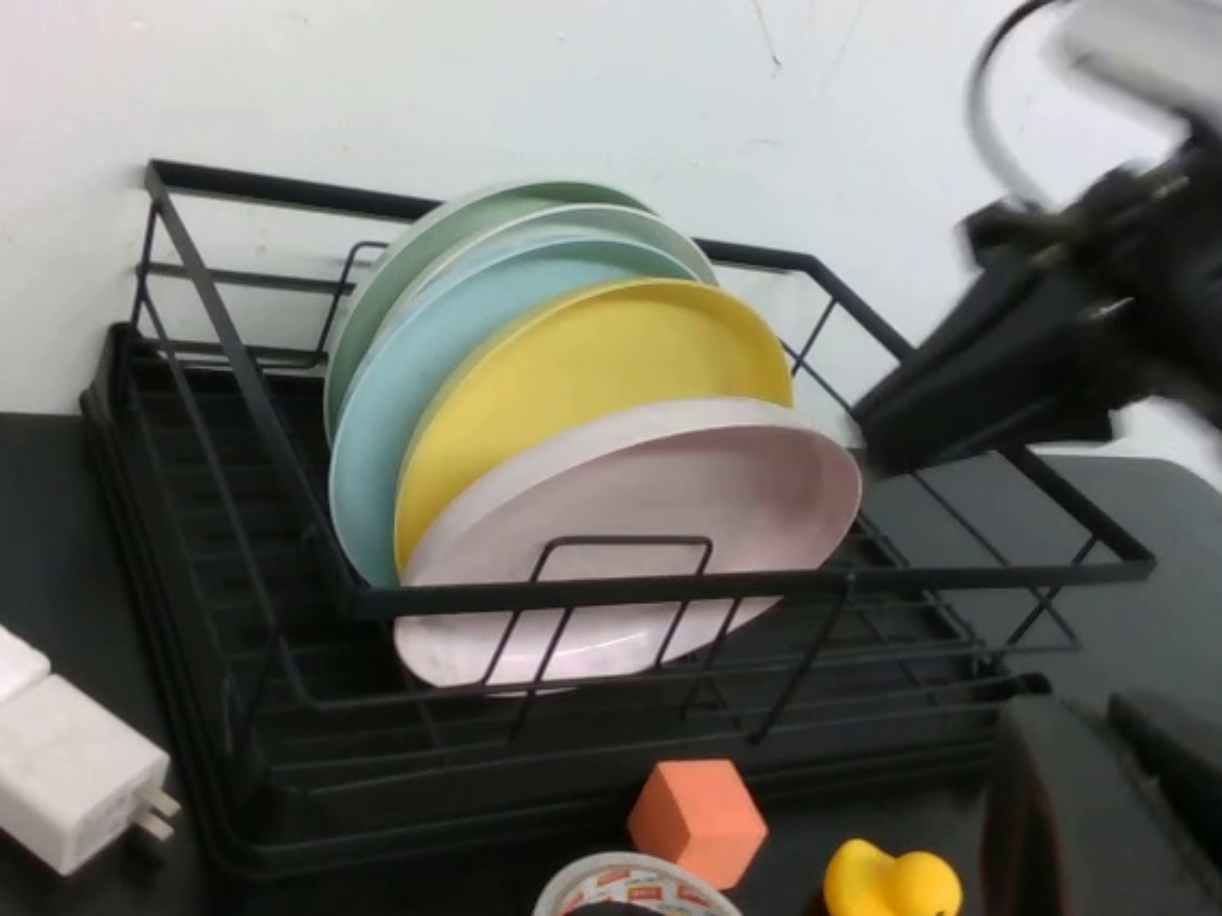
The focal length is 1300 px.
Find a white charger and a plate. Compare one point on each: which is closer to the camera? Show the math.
White charger: at (46, 761), depth ≈ 44.6 cm
Plate: at (626, 345), depth ≈ 54.8 cm
Compare the depths: 44.6 < 54.8
Closer: white charger
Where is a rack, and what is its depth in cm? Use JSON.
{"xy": [324, 757], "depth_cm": 52.4}
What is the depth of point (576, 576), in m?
0.568
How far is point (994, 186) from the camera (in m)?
0.909
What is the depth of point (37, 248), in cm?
63.1
